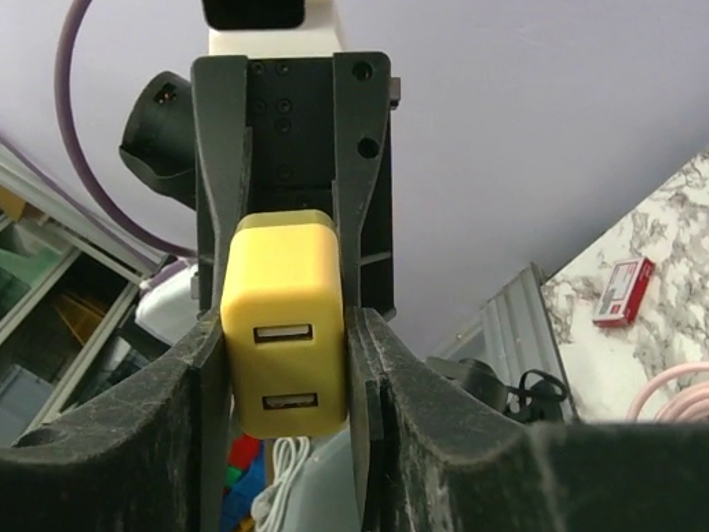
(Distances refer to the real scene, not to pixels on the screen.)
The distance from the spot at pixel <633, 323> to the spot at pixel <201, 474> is 0.546 metres.
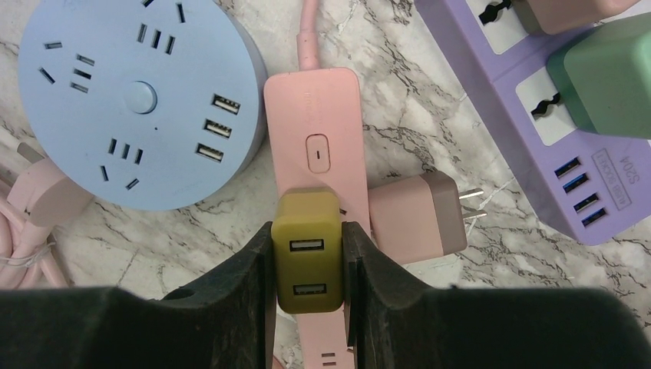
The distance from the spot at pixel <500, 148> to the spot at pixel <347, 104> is 0.093 metres.
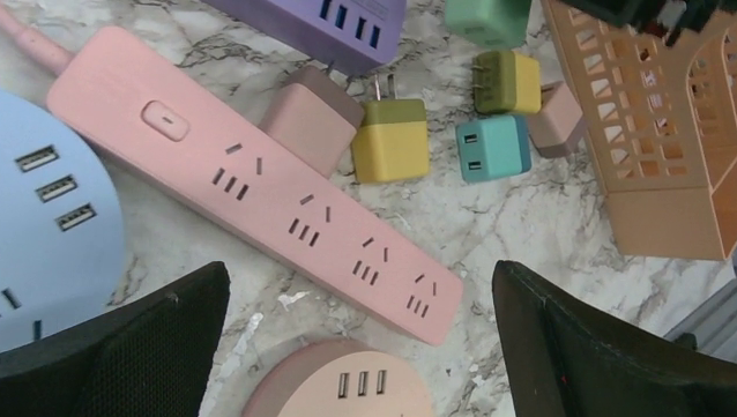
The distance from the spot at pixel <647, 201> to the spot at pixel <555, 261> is 0.100 metres.
